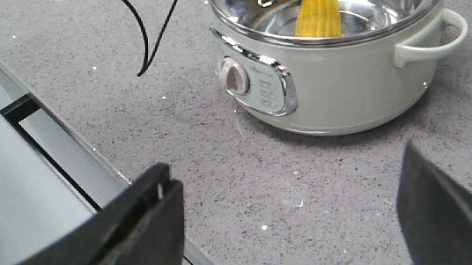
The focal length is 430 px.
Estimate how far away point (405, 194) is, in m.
0.108
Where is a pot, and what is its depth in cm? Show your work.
Position in the image: (347, 83)
Endpoints: (216, 49), (457, 13)
Apparent size = √((457 - 216)² + (49 - 13)²) = 244 px
Real size ≈ 22.5 cm
Depth = focal length × real size / apparent size = 430 × 22.5 / 244 = 39.7 cm
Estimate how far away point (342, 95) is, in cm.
38.9
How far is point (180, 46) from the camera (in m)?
0.604
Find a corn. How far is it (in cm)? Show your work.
Position in the image: (320, 12)
Endpoints: (301, 7), (338, 7)
Apparent size = 338 - 301 = 37 px
Real size ≈ 4.1 cm
Depth = focal length × real size / apparent size = 430 × 4.1 / 37 = 47.6 cm
